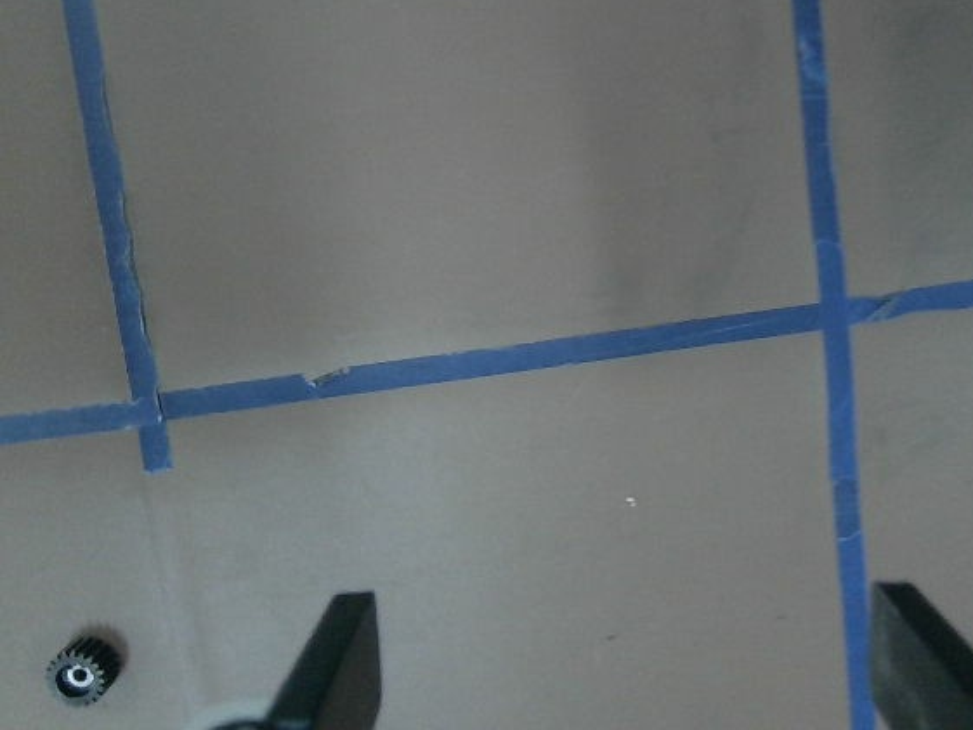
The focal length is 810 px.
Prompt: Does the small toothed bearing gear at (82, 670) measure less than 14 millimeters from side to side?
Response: No.

